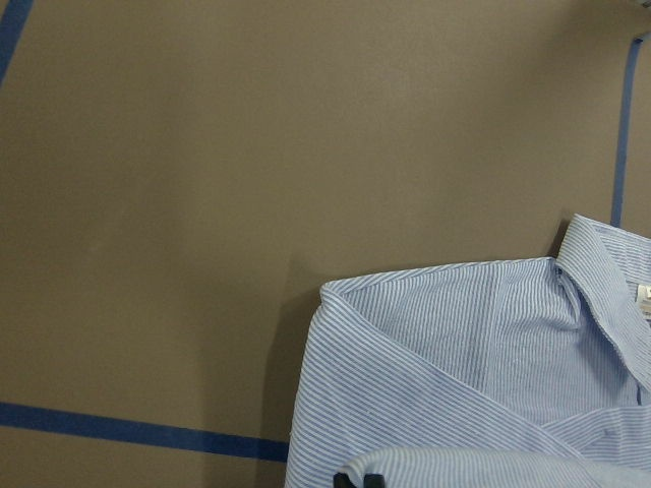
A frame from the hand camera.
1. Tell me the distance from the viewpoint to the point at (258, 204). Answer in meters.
0.258 m
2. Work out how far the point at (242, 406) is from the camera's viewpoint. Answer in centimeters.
24.3 cm
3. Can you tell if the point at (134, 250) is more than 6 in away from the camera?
yes
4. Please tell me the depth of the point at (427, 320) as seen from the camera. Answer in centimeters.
28.5 cm
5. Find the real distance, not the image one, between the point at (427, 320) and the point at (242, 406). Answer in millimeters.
118 mm
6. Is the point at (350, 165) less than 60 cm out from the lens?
yes
